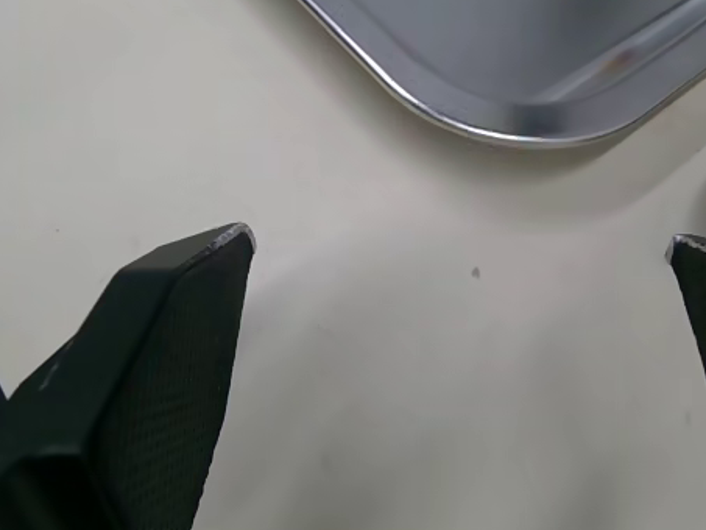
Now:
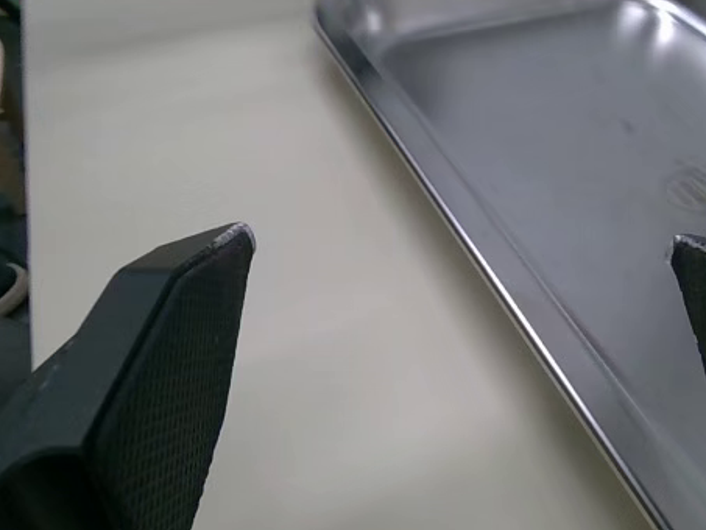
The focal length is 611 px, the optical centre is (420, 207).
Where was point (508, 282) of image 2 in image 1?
out of view
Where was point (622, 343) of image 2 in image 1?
out of view
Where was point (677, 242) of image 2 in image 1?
on the gripper
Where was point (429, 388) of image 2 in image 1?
[185, 6]
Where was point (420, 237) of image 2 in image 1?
out of view
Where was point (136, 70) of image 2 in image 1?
out of view
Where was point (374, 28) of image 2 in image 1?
out of view
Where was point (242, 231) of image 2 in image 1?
on the gripper
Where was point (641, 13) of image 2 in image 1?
out of view
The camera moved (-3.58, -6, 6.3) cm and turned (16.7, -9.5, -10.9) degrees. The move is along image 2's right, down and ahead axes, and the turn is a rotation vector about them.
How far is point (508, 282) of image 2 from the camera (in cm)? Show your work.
Match in image 1: out of view, so can't triangulate
Estimated depth: about 14.7 cm
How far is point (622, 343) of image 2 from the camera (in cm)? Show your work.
Match in image 1: out of view, so can't triangulate
Estimated depth: about 16.3 cm
